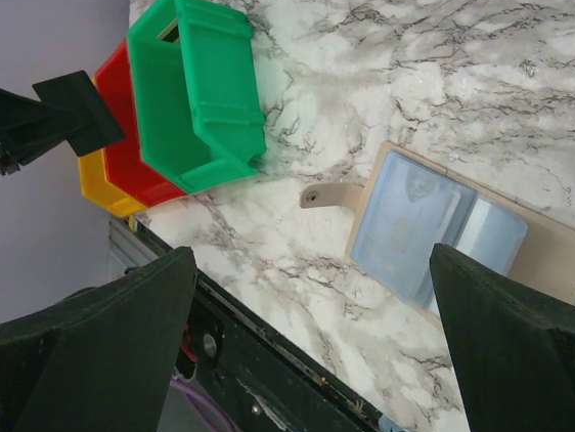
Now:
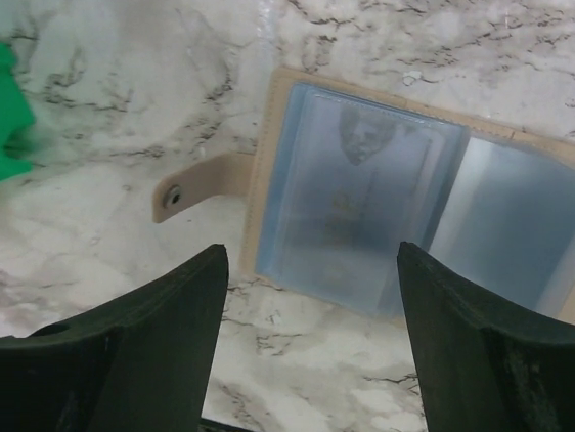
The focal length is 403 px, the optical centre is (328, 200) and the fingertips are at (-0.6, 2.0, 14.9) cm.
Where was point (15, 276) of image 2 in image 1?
[238, 233]
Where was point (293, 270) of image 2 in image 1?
[370, 262]
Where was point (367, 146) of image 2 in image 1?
[419, 193]
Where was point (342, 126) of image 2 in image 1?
[407, 178]
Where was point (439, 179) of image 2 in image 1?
[458, 221]
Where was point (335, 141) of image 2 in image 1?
[403, 187]
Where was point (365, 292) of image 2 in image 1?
[406, 285]
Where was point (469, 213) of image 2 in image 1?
[472, 246]
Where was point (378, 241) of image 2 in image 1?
[418, 253]
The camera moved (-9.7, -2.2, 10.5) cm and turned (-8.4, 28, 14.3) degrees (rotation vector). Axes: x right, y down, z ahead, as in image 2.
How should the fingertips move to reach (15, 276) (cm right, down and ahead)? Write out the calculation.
Same point in image 1: (238, 233)
Lens distortion: small
With the camera's turn undone = (238, 233) rotated by (8.4, -28, -14.3) degrees = (-6, 230)
Shift in y = 230 - 276 = -46 px
Pixels from centre = 230 - 200 = 30 px
Depth = (focal length * move down - pixels from centre * move ahead) / shift = (403 * (-2.2) - 30 * 10.5) / (-46) = (-886.6 - 315) / (-46) = -1201.6 / (-46) = 26.1 cm
Right of the camera ~ -20.5 cm
Down from the camera ~ 5.0 cm
Offset = (right, down, depth) - fingertips = (-20.5, 5.0, 26.1) - (-0.6, 2.0, 14.9) = (-19.9, 3.0, 11.2) cm
Is that point where the fingertips would close? no
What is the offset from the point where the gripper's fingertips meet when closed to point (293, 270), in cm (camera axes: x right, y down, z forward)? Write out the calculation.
Same point in image 1: (370, 262)
Lens distortion: small
With the camera's turn undone = (370, 262) rotated by (8.4, -28, -14.3) degrees = (175, 217)
Shift in x = 175 - 293 = -118 px
Pixels from centre = 175 - 328 = -153 px
Depth = (focal length * move right - pixels from centre * move ahead) / shift = (403 * (-9.7) - (-153) * 10.5) / (-118) = (-3909.1 - (-1606.5)) / (-118) = -2302.6 / (-118) = 19.5 cm
Right of the camera = (x - centre x) * depth / focal length = (293 - 328) * 19.5 / 403 = -1.7 cm
Down from the camera = (y - centre y) * depth / focal length = (270 - 200) * 19.5 / 403 = 3.4 cm
Offset = (right, down, depth) - fingertips = (-1.7, 3.4, 19.5) - (-0.6, 2.0, 14.9) = (-1.1, 1.4, 4.6) cm
Is that point where the fingertips would close? no
